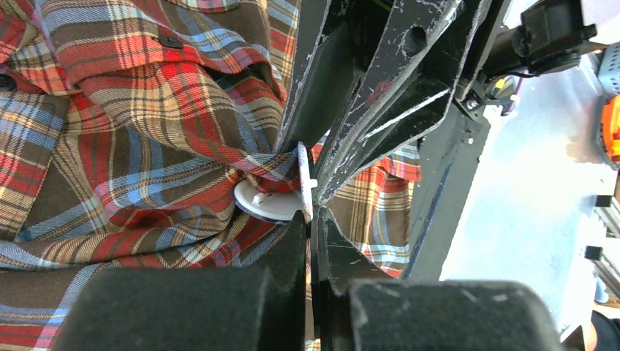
1. What's the depth of the spot at (401, 142) in this frame?
about 6.1 inches
2. Can you tell how far the spot at (77, 186) is from the camera?
about 8.2 inches
3. In this picture, how far from the camera is the spot at (591, 88)?
about 28.1 inches
4. What's the additional depth of the spot at (537, 212) compared with the spot at (224, 243)?
about 14.3 inches
5. What depth does the camera see the spot at (33, 143) at?
about 7.6 inches
6. Need depth of the spot at (97, 109) from the camera.
about 8.4 inches
7. Could you tell me how far apart the spot at (77, 186) and the spot at (97, 109) really are?
about 2.1 inches
